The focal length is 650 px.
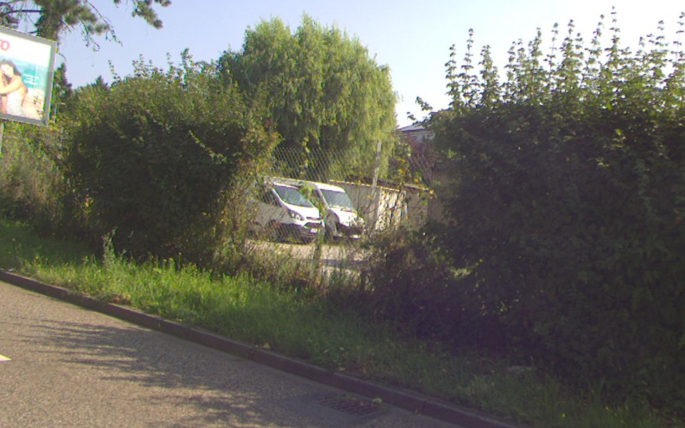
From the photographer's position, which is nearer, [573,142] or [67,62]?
[573,142]

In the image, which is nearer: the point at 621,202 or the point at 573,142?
the point at 621,202

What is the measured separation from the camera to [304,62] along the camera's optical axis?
109ft

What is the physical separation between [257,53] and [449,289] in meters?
27.7

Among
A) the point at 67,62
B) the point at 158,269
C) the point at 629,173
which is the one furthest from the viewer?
the point at 67,62

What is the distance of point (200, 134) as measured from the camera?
10.4m

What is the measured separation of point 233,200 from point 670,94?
644cm

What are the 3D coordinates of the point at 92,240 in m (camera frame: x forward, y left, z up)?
(13.11, 4.55, -0.48)

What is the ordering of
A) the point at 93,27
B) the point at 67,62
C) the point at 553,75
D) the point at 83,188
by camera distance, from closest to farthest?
the point at 553,75 < the point at 83,188 < the point at 93,27 < the point at 67,62

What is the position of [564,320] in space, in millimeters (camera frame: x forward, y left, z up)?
(5488, -1939, -897)

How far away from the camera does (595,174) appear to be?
5.69 metres

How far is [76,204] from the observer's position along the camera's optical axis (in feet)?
43.5

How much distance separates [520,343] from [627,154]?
84.6 inches

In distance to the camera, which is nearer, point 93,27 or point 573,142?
point 573,142

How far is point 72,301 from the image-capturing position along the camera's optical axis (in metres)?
8.64

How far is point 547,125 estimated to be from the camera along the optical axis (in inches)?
228

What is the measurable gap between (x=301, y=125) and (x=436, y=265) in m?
26.2

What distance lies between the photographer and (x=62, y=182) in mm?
14163

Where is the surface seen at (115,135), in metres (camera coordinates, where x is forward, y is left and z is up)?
(11.92, 3.77, 1.27)

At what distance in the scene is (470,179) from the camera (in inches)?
262

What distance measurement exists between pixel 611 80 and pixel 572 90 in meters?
0.95

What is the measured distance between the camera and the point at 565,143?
231 inches

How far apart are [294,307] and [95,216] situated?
21.4 ft
